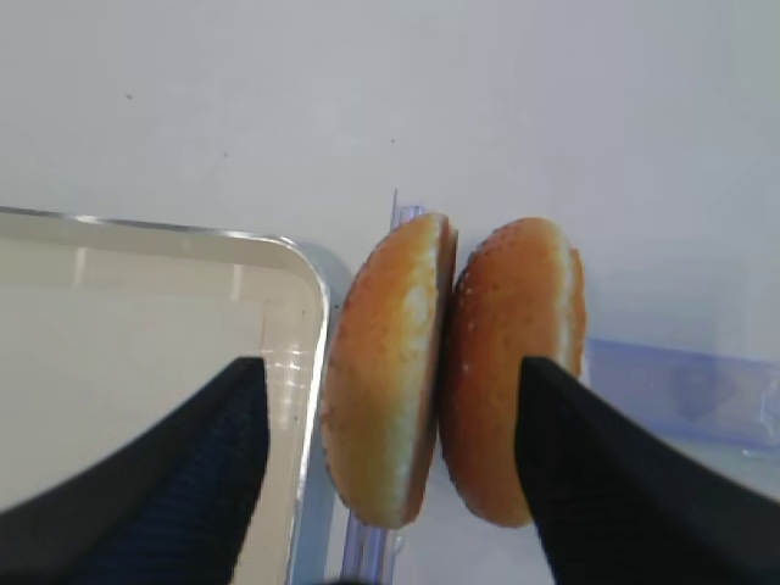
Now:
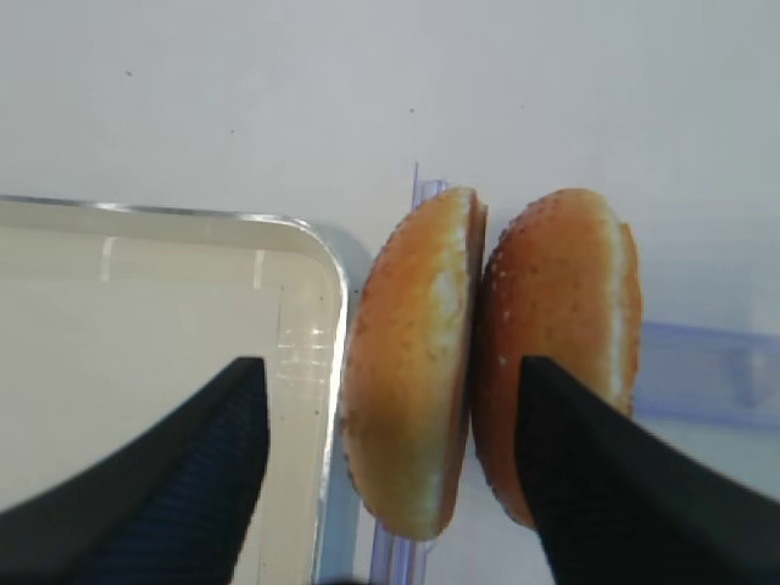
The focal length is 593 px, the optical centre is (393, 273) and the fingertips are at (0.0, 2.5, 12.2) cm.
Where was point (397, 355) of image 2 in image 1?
[373, 357]
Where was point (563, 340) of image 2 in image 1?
[518, 348]
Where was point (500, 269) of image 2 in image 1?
[466, 287]
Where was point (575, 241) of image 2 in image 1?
[531, 263]
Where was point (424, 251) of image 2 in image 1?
[400, 268]
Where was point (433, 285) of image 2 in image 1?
[406, 297]
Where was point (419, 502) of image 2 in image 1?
[389, 490]
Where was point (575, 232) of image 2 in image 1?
[531, 255]
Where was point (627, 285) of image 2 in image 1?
[574, 302]
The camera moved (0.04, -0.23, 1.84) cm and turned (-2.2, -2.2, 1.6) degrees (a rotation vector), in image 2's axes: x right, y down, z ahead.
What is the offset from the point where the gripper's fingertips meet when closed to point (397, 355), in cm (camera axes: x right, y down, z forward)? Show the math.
Match in image 1: (373, 357)
Lens distortion: small
With the camera's turn undone = (373, 357) rotated by (2.2, 2.2, -1.6) degrees = (398, 334)
Disparity in y = 334 - 355 = -21 px
Pixels from centre = 334 - 273 = 61 px
Depth = (focal length * move down - pixels from centre * move ahead) / disparity = (593 * (-0.23) - 61 * 1.84) / (-21) = (-136.39 - 112.24) / (-21) = -248.63 / (-21) = 11.8 cm
Right of the camera = (x - centre x) * depth / focal length = (397 - 393) * 11.8 / 593 = 0.1 cm
Down from the camera = (y - centre y) * depth / focal length = (355 - 273) * 11.8 / 593 = 1.6 cm
From the fingertips = (right, down, depth) - fingertips = (0.1, 1.6, 11.8) - (0.0, 2.5, 12.2) = (0.1, -0.9, -0.4) cm
Between the fingers? yes
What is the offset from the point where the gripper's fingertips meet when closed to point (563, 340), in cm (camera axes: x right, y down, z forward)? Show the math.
Match in image 1: (518, 348)
Lens distortion: small
With the camera's turn undone = (518, 348) rotated by (2.2, 2.2, -1.6) degrees = (543, 322)
Disparity in x = 543 - 563 = -20 px
Pixels from centre = 543 - 393 = 150 px
Depth = (focal length * move right - pixels from centre * move ahead) / disparity = (593 * 0.04 - 150 * 1.84) / (-20) = (23.72 - 276) / (-20) = -252.28 / (-20) = 12.6 cm
Right of the camera = (x - centre x) * depth / focal length = (563 - 393) * 12.6 / 593 = 3.6 cm
Down from the camera = (y - centre y) * depth / focal length = (340 - 273) * 12.6 / 593 = 1.4 cm
From the fingertips = (right, down, depth) - fingertips = (3.6, 1.4, 12.6) - (0.0, 2.5, 12.2) = (3.6, -1.1, 0.4) cm
Between the fingers? maybe
